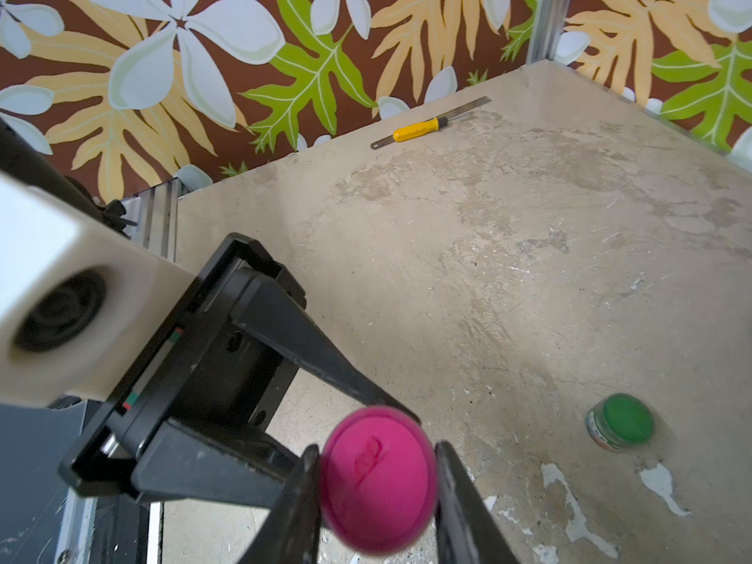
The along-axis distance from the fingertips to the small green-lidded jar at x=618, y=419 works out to 10.2 cm.
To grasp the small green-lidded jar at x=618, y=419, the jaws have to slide right.
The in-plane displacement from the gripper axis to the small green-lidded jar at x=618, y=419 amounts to 17.6 cm right and 9.8 cm down.
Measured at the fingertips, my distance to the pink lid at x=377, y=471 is 1.2 cm.
